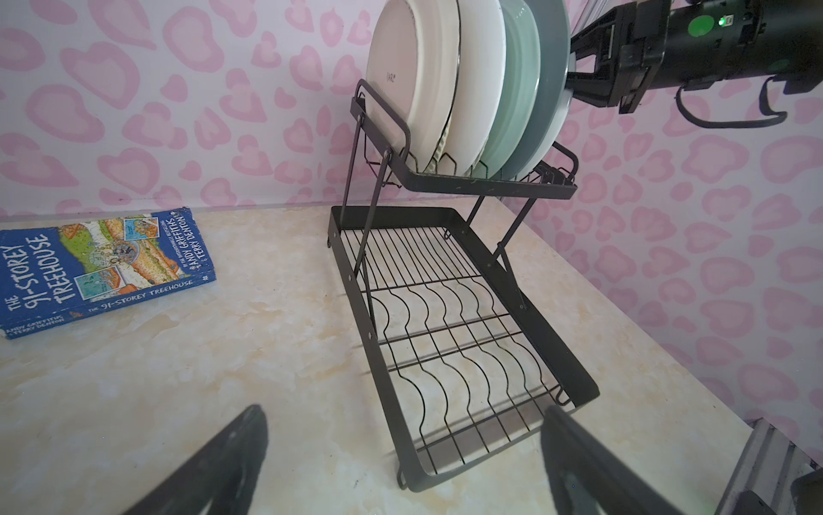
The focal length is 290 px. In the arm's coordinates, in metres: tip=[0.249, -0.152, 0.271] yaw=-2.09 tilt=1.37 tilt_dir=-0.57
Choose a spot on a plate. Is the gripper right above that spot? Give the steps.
Plate: pixel (521, 79)
Where the gripper would land: below the image
Offset right in the image ≈ 0.100 m
Offset up in the image ≈ 0.270 m
Image right, in the arm's axes = (cos(yaw), sin(yaw)) = (cos(-2.09), sin(-2.09)) = (-0.496, -0.868)
Image up, in the arm's axes = (-sin(yaw), cos(yaw)) = (0.868, -0.496)
Move = offset right * image right + offset up * image up = 0.100 * (-0.496, -0.868) + 0.270 * (0.868, -0.496) = (0.185, -0.221) m
New position = tip + move = (0.249, -0.152) + (0.185, -0.221) = (0.434, -0.373) m
Length of the move = sqrt(0.185^2 + (-0.221)^2) = 0.288 m
Lined up (within 0.02 m)? 0.288 >= 0.02, so no
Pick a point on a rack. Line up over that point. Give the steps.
Rack: pixel (473, 363)
Where the gripper would land: below the image
Offset right in the image ≈ 0.192 m
Offset up in the image ≈ 0.209 m
Image right, in the arm's axes = (cos(yaw), sin(yaw)) = (cos(-2.09), sin(-2.09)) = (-0.496, -0.868)
Image up, in the arm's axes = (-sin(yaw), cos(yaw)) = (0.868, -0.496)
Move = offset right * image right + offset up * image up = 0.192 * (-0.496, -0.868) + 0.209 * (0.868, -0.496) = (0.086, -0.270) m
New position = tip + move = (0.249, -0.152) + (0.086, -0.270) = (0.335, -0.422) m
Length of the move = sqrt(0.086^2 + (-0.270)^2) = 0.283 m
Lined up before moving (within 0.02 m)? 0.283 >= 0.02, so no
